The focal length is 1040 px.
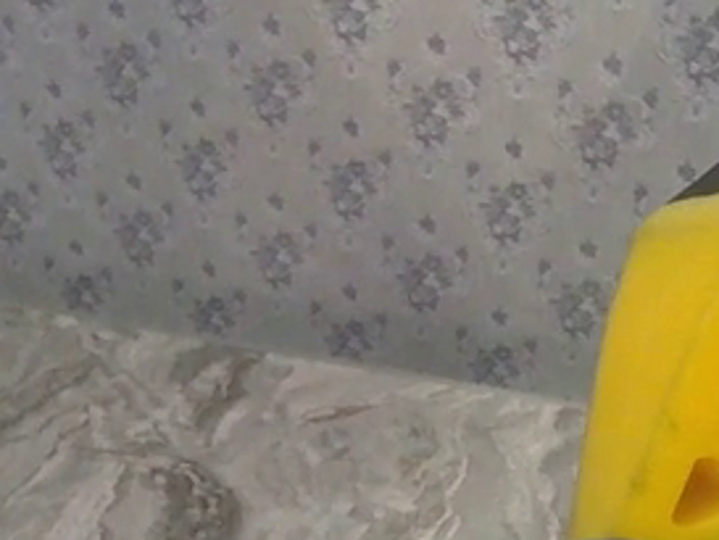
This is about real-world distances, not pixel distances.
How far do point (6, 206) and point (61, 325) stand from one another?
0.474 ft

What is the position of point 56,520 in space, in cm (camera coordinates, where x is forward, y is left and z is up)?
(58.0, 16.8, -13.9)

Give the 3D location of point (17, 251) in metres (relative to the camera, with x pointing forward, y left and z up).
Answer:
(0.875, 0.280, 0.014)

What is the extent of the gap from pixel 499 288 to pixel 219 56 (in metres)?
0.256

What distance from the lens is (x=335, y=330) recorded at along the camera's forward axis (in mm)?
811

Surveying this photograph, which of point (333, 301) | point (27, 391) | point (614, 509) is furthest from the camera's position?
point (333, 301)

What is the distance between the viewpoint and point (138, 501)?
0.594 meters

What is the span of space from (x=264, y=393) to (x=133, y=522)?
0.465ft

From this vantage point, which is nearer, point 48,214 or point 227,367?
point 227,367

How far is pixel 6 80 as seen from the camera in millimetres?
805

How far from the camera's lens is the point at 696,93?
2.119ft

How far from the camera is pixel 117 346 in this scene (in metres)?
0.741

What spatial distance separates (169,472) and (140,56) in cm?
31.0

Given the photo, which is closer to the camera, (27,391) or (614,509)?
(614,509)

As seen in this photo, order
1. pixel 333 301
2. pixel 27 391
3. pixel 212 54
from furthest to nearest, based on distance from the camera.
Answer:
pixel 333 301, pixel 212 54, pixel 27 391

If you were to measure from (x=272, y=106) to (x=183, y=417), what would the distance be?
0.229m

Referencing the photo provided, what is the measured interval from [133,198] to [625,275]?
0.745 metres

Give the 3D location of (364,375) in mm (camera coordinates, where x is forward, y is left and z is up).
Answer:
(711, -4, -73)

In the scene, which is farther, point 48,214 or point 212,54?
point 48,214

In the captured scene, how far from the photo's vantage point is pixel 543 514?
0.582 meters

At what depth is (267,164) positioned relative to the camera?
767mm

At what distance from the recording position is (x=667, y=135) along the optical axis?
0.663 meters

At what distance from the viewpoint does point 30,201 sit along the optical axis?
2.786 ft
